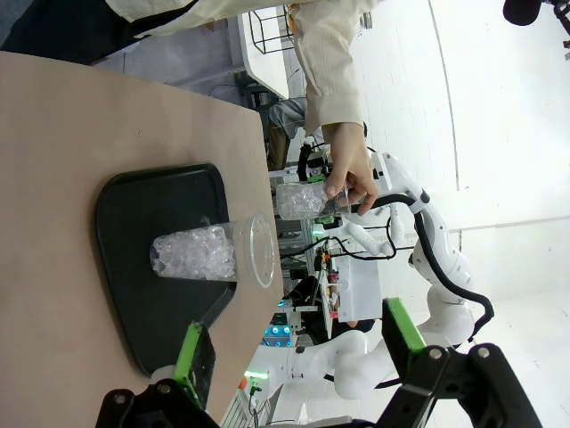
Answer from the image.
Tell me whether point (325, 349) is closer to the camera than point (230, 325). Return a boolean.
false
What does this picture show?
A person's hand holds a clear cup of ice-like pieces near a table, where another clear container of similar pieces sits, with white robot arms in the background.
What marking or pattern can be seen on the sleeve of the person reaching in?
The cream-coloured sleeve has fine stripes.
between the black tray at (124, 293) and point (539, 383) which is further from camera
point (539, 383)
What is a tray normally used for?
It is used for carrying or holding items such as food and drinks.
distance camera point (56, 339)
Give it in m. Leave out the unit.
0.23
